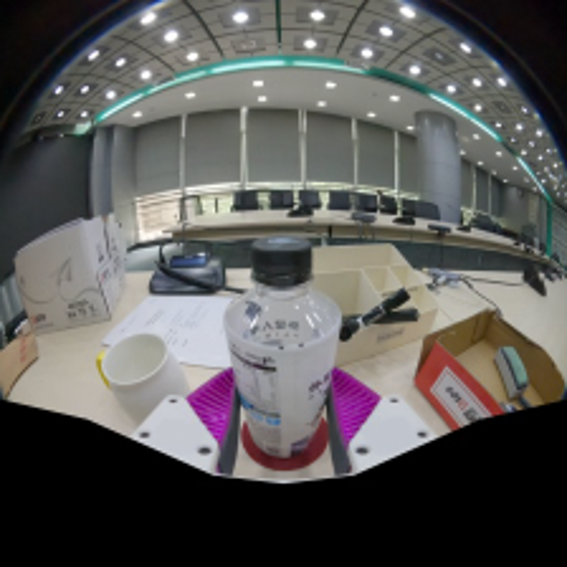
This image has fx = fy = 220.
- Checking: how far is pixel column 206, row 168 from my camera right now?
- 169.5 inches
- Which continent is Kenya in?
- Africa
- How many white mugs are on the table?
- One
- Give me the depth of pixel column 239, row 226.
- 62.0 inches
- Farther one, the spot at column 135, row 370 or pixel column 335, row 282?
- pixel column 335, row 282
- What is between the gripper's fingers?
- A bottle with a black cap
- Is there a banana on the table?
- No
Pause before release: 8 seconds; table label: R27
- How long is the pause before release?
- The pause before release is 8 seconds.
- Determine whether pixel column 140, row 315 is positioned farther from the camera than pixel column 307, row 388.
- yep
